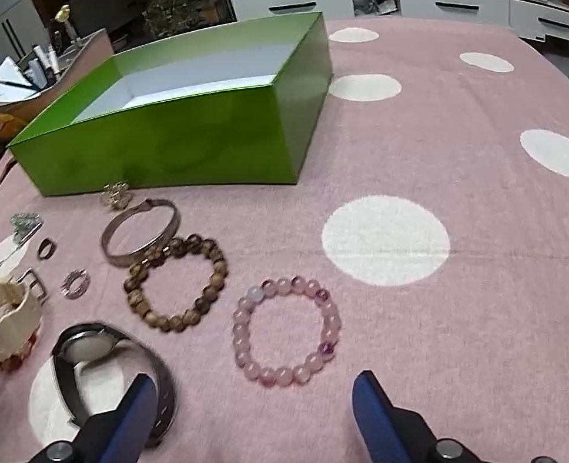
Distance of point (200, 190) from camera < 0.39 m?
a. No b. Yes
b.
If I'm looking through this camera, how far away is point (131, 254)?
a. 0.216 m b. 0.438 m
a.
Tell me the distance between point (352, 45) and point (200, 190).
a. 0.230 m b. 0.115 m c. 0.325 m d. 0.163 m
c.
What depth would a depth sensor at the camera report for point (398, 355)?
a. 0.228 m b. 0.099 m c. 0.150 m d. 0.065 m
c.
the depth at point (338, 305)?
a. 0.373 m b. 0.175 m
b.
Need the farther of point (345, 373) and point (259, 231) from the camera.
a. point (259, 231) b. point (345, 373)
a.
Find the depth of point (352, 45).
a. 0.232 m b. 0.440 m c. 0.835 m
b.
